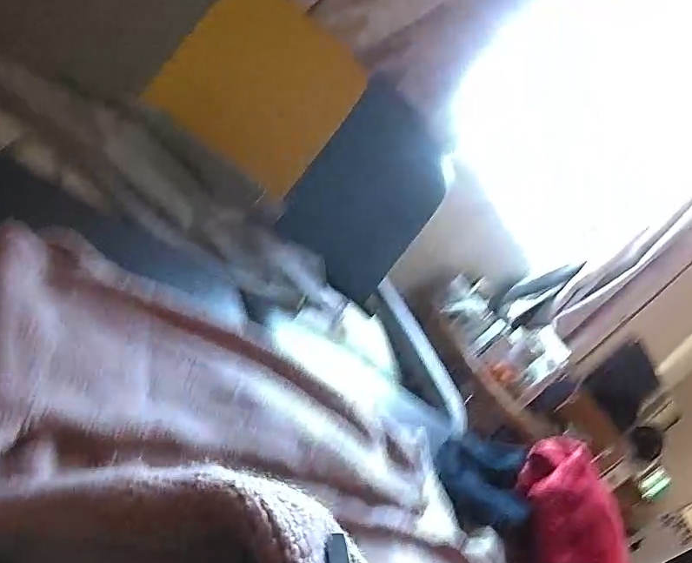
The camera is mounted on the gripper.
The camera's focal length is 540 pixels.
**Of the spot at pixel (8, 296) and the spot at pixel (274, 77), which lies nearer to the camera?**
The spot at pixel (8, 296)

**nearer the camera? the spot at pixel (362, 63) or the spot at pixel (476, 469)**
The spot at pixel (476, 469)

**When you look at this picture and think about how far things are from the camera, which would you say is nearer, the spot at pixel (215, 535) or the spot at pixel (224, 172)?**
The spot at pixel (215, 535)

